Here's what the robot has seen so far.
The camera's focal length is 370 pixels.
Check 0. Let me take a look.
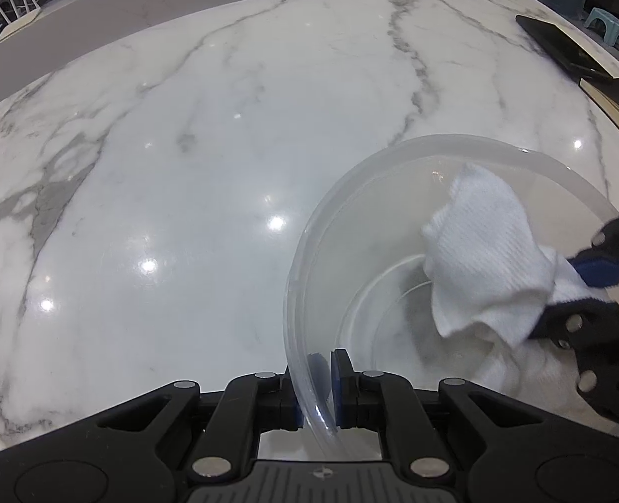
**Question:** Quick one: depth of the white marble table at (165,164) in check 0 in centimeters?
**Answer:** 24.6 cm.

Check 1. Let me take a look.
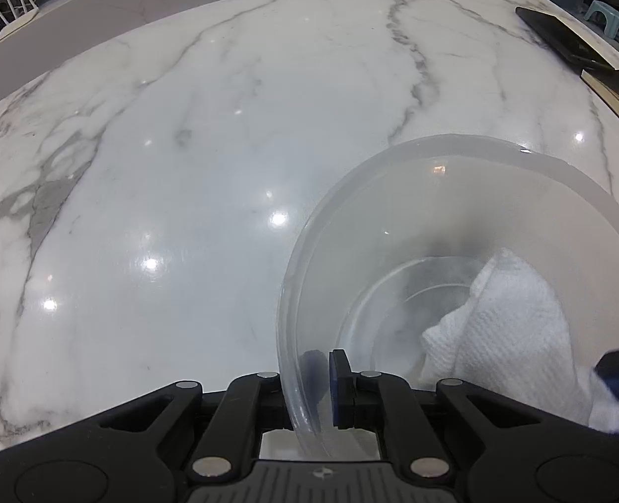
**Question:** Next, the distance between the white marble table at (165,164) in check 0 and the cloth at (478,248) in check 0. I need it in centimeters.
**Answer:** 21.3 cm.

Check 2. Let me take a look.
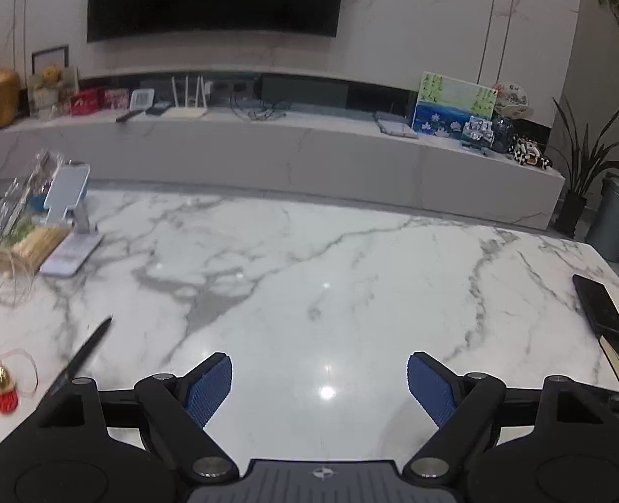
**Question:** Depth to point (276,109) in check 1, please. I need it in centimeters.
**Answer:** 26.1 cm.

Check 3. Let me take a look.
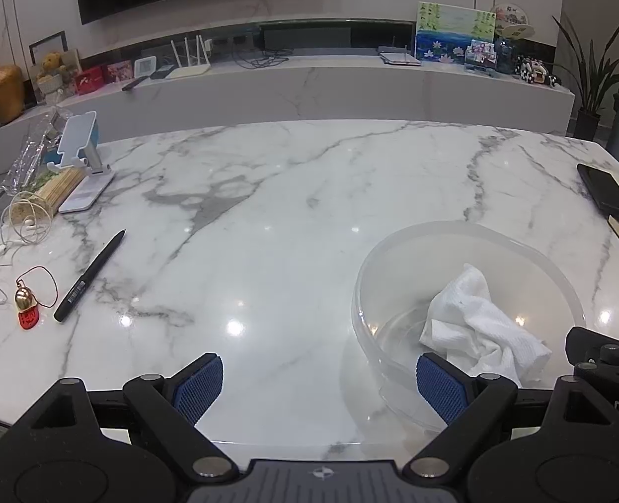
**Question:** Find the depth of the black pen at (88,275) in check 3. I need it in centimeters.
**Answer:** 34.4 cm.

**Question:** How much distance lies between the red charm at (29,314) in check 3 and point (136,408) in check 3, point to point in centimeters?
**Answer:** 34.4 cm.

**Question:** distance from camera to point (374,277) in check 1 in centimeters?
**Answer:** 18.3 cm.

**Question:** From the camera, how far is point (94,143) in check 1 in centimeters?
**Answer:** 26.1 cm.

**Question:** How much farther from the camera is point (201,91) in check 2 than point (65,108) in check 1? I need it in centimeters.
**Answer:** 124.4 cm.

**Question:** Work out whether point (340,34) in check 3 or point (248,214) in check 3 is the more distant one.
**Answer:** Point (340,34) in check 3.

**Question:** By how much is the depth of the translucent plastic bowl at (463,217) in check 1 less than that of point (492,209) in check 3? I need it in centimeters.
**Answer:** 23.3 cm.

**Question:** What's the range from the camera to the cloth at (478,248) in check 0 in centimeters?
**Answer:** 12.6 cm.

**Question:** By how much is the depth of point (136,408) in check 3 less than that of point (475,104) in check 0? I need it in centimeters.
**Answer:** 19.4 cm.

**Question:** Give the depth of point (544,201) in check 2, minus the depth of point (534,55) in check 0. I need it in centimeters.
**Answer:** 119.5 cm.

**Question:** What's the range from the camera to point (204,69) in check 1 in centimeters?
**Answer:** 30.0 cm.

